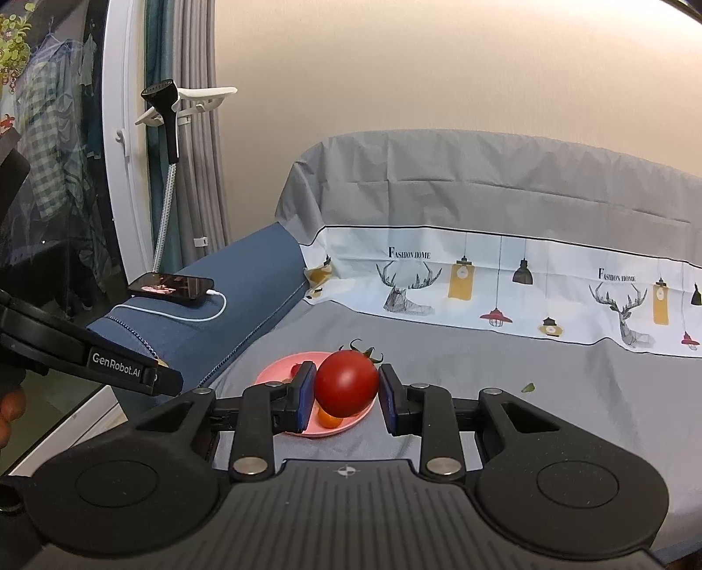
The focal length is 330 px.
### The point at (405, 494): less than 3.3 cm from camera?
no

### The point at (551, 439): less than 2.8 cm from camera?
no

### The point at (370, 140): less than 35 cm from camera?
no

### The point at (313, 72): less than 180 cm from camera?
yes

